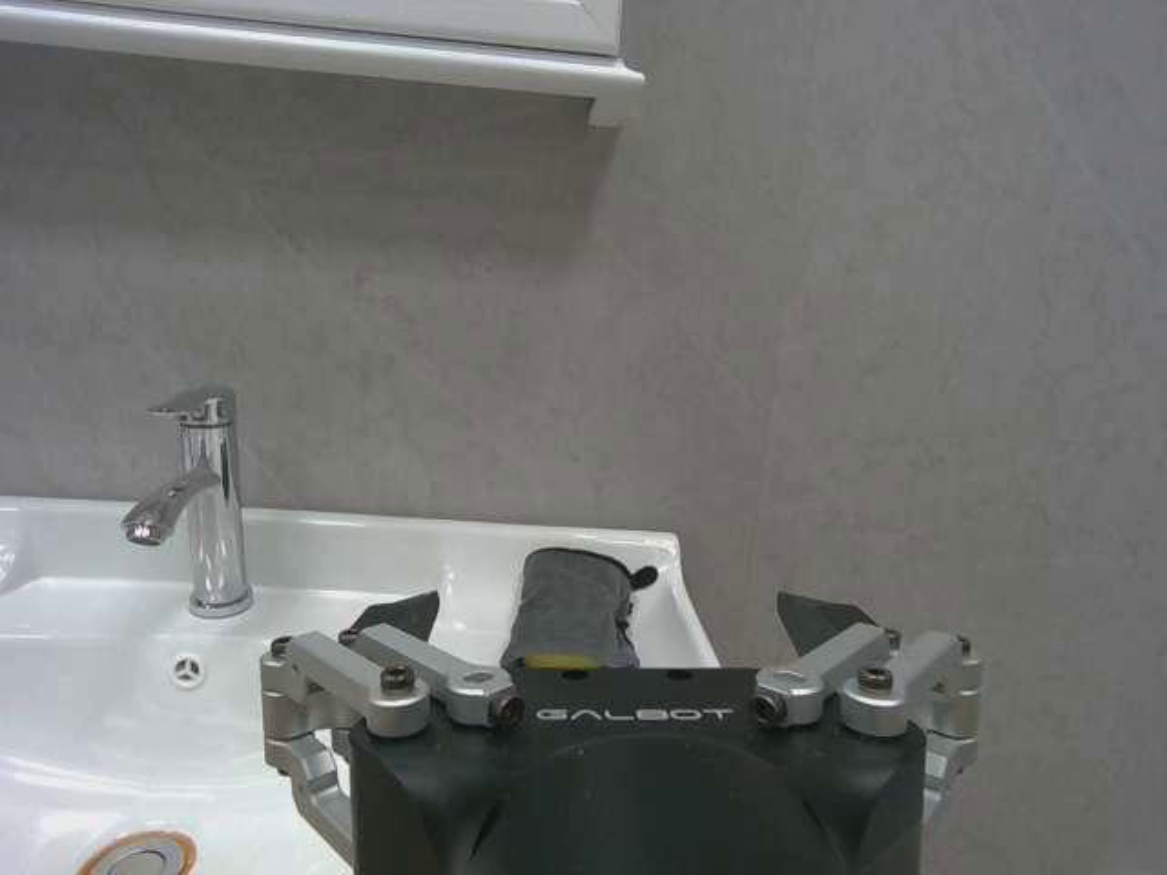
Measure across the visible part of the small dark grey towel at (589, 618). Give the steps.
Real span ≈ 8.8 cm
Endpoints: (521, 604), (626, 626)
Apparent span = √((626 − 521)² + (626 − 604)²) = 107 px
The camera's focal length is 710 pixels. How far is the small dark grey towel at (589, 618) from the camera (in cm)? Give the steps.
Depth = focal length × real span / apparent span = 710 × 8.8 / 107 = 58.4 cm
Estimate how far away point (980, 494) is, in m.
0.712
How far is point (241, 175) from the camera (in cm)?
60.6
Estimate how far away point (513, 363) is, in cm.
65.6
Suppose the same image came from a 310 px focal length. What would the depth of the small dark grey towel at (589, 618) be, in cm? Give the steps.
Depth = focal length × real span / apparent span = 310 × 8.8 / 107 = 25.5 cm
